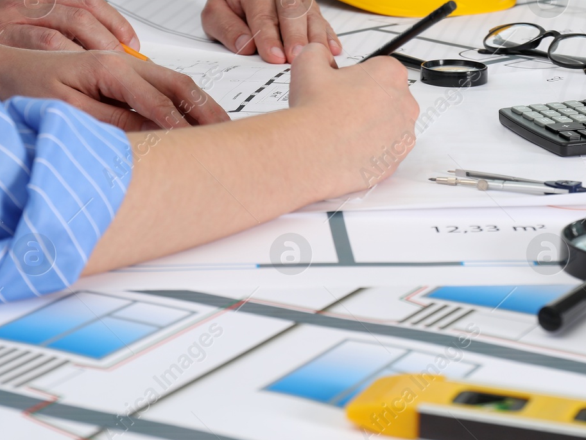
Input: distance camera the shirt cuff @ (x=52, y=205)
In centimetres, please. Roughly is fine. Leave out the unit.
Output: 81
